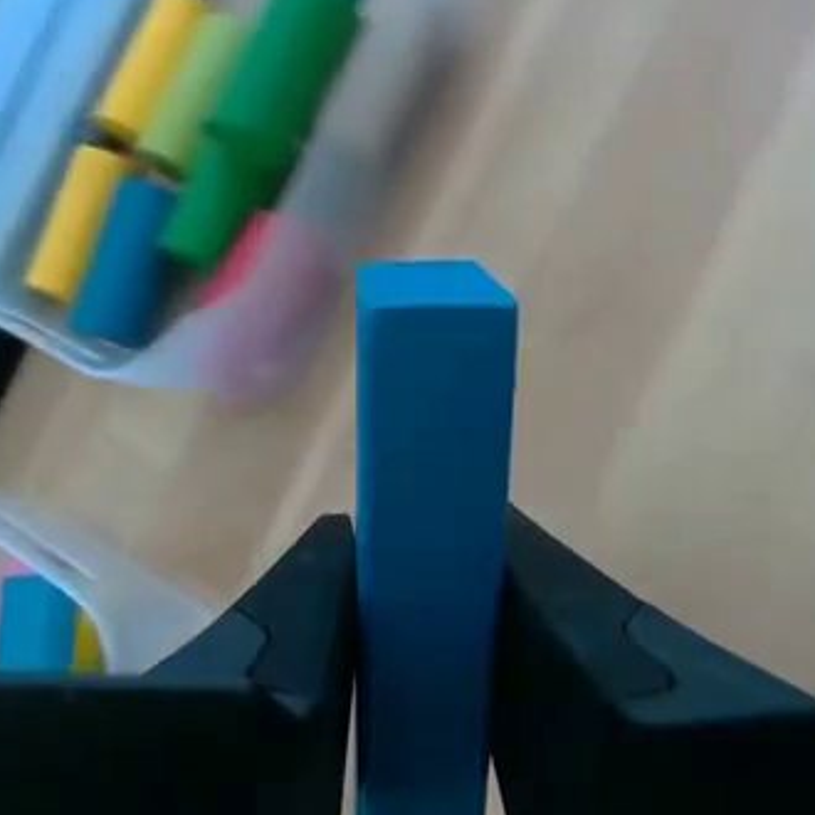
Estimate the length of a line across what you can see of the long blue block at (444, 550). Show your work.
Actual span ≈ 1.4 cm
Endpoints: (356, 550), (504, 551)
Span in pixels = √((504 − 356)² + (551 − 550)²) = 148 px
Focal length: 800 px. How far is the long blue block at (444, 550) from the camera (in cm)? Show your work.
Depth = focal length × actual span / span in pixels = 800 × 1.4 / 148 = 7.6 cm
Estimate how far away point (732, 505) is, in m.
0.226
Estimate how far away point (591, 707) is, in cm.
6.1
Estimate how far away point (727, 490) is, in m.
0.227
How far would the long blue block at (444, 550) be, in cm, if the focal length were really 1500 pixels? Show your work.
Depth = focal length × actual span / span in pixels = 1500 × 1.4 / 148 = 14.2 cm
